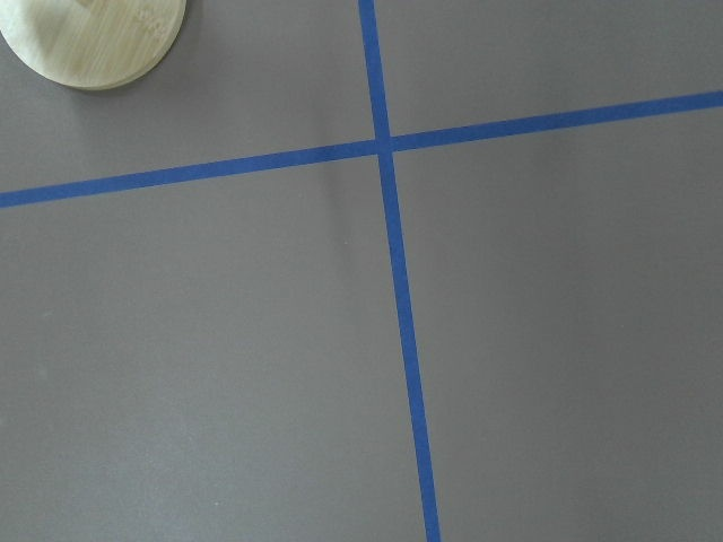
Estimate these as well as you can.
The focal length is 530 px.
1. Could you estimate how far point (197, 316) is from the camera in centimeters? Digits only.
36.9
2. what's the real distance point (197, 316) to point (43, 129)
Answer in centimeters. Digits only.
16.6
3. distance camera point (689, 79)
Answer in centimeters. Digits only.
33.9
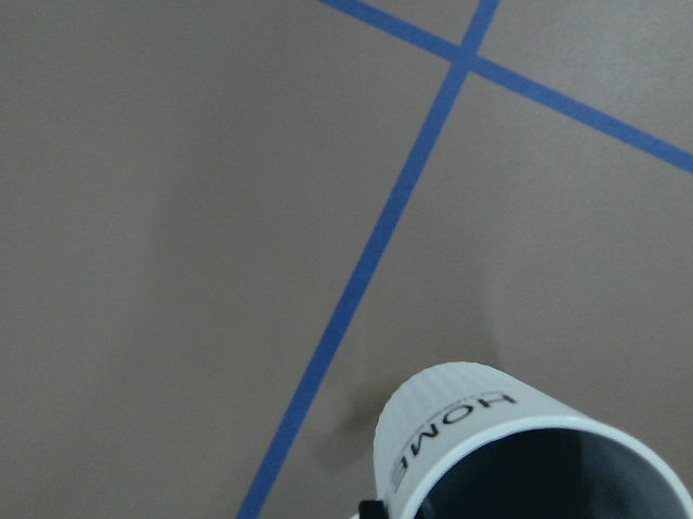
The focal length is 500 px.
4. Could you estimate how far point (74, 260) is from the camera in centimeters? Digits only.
25.4
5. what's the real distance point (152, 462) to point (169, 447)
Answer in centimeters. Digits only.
1.1
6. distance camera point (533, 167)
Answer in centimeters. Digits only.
26.5
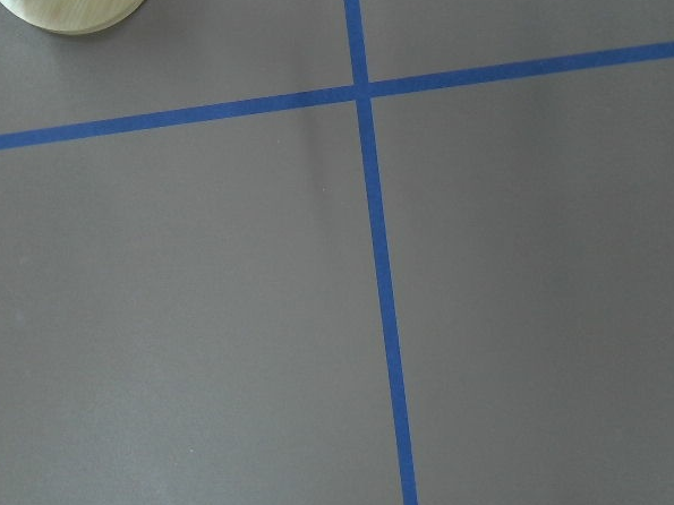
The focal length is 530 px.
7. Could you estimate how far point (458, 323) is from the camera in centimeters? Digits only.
36.4
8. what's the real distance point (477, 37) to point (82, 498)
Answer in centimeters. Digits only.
43.3
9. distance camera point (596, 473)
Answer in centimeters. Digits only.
36.9
